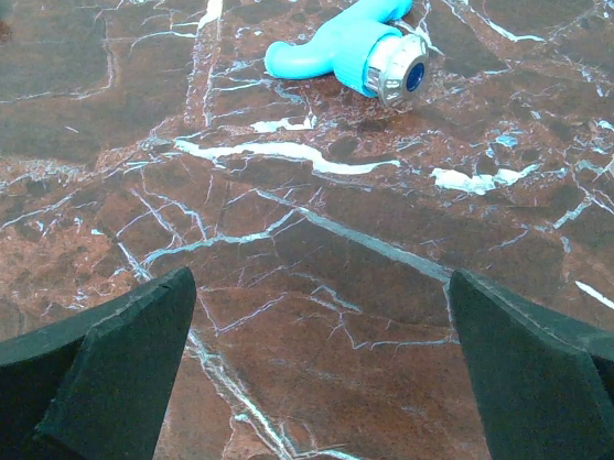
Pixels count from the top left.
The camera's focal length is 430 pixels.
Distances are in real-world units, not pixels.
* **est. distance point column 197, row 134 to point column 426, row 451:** 19.7 cm.
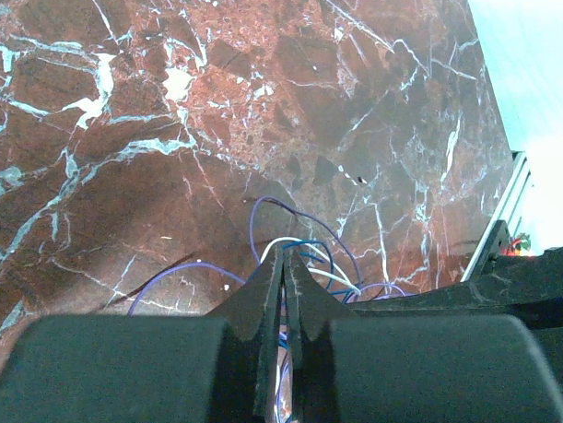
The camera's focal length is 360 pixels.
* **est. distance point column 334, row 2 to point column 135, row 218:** 25.6 cm.
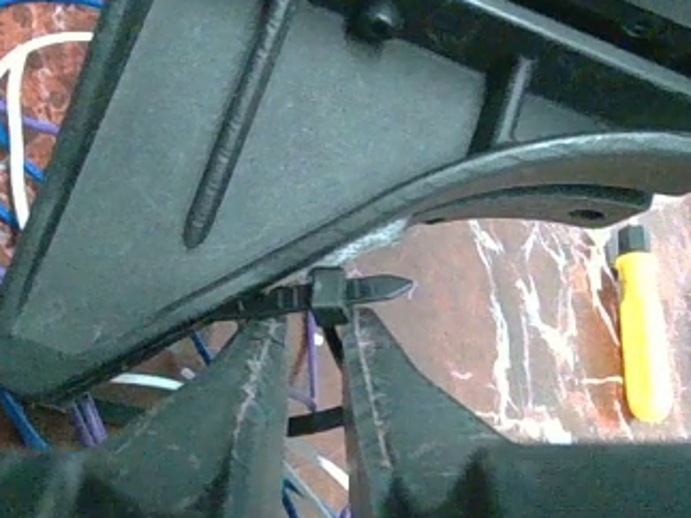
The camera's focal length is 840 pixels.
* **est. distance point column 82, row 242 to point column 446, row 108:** 6.0 cm.
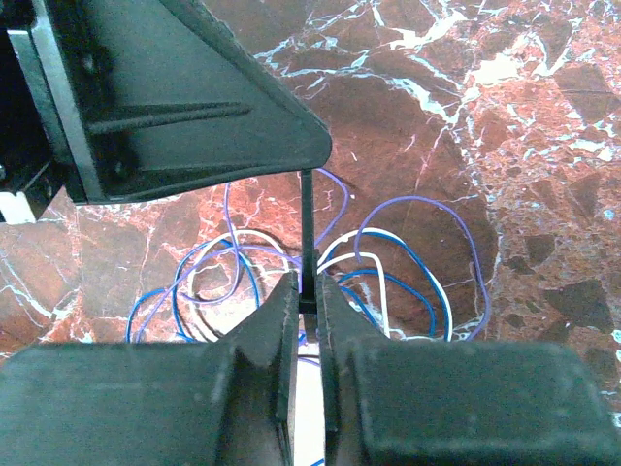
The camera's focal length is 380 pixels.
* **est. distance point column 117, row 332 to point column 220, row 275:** 8.5 cm.
